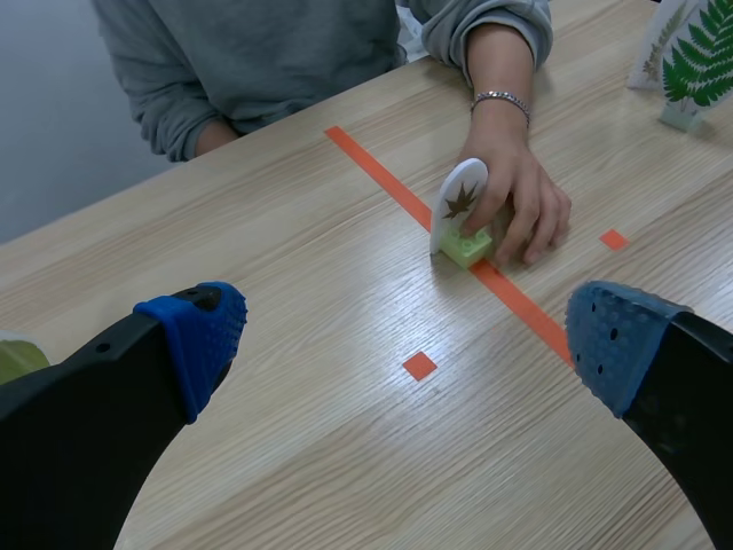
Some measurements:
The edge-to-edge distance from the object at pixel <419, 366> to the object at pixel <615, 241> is 0.196m.
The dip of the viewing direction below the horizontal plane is 52 deg.
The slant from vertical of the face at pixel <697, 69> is 10 deg.
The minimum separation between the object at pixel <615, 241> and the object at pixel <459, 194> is 0.108m.
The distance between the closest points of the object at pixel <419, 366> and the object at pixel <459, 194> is 0.086m.
